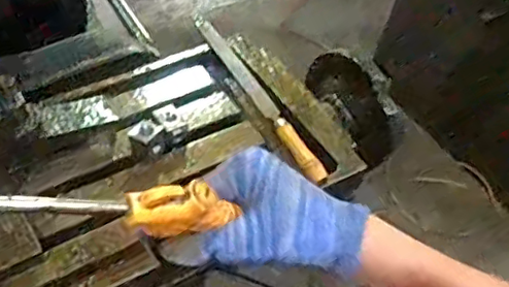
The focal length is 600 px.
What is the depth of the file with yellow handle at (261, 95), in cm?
66.4
